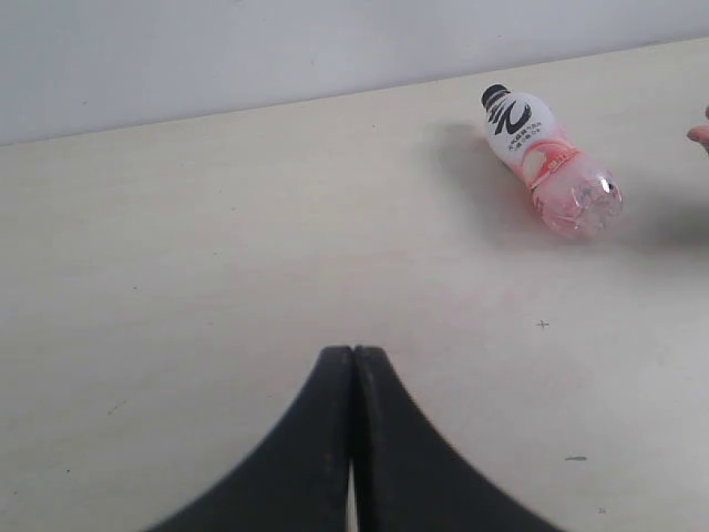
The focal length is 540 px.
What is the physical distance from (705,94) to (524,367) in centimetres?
49.9

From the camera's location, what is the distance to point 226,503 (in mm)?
63

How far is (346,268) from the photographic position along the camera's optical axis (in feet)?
1.543

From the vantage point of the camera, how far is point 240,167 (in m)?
0.571

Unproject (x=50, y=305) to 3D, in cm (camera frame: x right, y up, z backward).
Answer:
(-24.1, -5.1, -44.0)

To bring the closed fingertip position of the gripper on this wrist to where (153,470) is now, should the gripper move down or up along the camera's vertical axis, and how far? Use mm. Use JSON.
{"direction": "down", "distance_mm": 112}

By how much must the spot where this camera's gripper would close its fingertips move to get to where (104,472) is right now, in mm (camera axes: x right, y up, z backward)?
(-157, -113, -226)

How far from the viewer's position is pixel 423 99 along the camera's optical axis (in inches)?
26.43

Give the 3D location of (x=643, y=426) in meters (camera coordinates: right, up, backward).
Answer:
(0.196, -0.124, -0.370)

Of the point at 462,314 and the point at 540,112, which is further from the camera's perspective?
the point at 540,112

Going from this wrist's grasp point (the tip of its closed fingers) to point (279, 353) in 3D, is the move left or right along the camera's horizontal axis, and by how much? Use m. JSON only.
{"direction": "left", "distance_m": 0.056}

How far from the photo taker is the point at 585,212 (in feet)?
1.529

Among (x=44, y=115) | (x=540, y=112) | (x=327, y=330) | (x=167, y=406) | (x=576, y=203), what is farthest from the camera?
(x=44, y=115)

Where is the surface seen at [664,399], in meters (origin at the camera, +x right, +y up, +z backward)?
(0.218, -0.110, -0.384)

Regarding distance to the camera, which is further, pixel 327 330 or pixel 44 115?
pixel 44 115

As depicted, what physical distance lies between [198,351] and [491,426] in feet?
0.709

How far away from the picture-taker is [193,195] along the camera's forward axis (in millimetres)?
538

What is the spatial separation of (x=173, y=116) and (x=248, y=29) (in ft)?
0.441

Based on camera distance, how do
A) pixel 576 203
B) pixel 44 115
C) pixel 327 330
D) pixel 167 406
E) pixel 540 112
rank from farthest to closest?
pixel 44 115
pixel 540 112
pixel 576 203
pixel 327 330
pixel 167 406

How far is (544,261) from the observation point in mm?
478

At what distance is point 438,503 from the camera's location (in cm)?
6.4

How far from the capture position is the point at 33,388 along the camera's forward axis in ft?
1.270

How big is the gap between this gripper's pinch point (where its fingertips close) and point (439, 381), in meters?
0.288

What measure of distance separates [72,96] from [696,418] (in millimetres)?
632

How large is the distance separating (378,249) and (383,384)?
390 mm

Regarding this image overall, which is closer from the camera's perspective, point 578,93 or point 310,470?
point 310,470

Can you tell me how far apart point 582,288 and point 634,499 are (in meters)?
0.169
